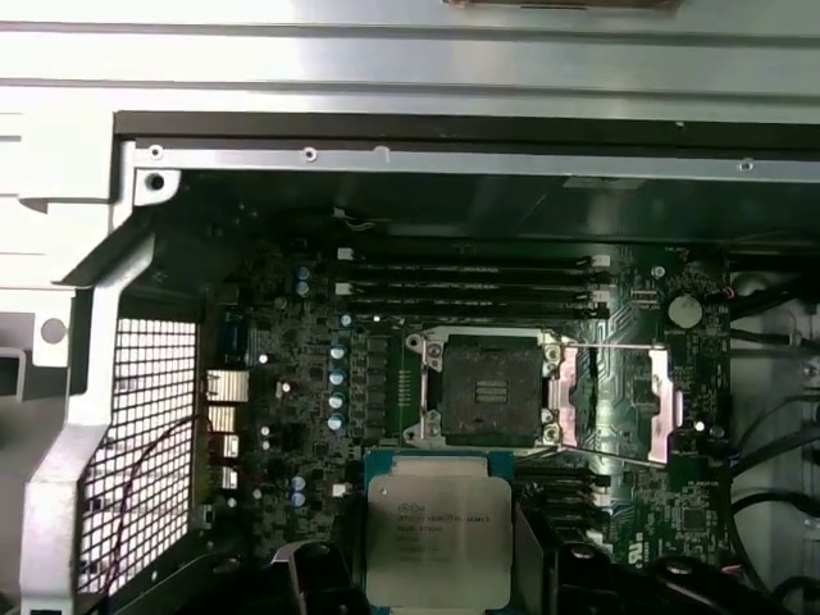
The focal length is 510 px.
How wide do my fingers need to spread to hold the open socket located at (487,391)?

~2.8 inches

Can you measure the cpu located at (436,540) to the open socket located at (487,391)?

~6.3 inches

Figure out the length of the open socket located at (487,391).

~5.3 inches

